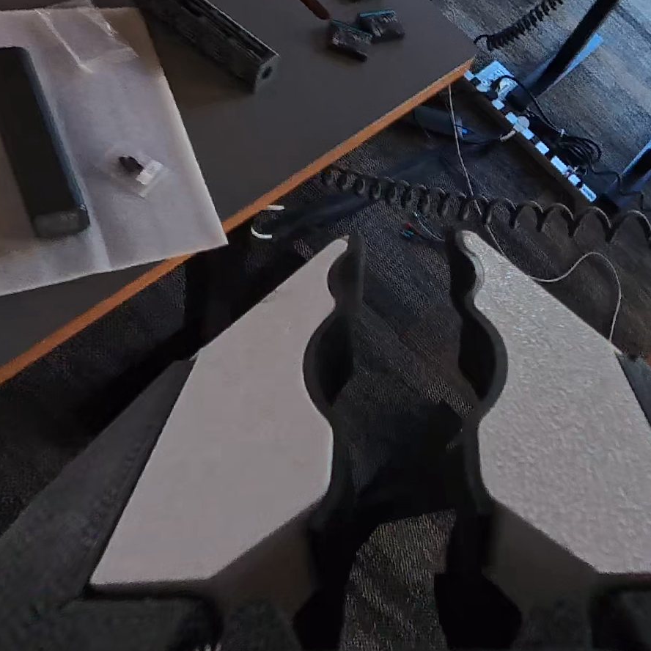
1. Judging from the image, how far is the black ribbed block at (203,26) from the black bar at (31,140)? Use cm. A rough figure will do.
23 centimetres
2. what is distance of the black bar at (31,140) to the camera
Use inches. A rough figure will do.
22 inches
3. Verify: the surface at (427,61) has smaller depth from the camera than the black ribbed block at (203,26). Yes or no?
no
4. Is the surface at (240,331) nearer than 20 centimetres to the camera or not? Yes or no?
yes
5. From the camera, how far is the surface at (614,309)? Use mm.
1552 millimetres
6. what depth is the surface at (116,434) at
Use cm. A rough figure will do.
9 centimetres
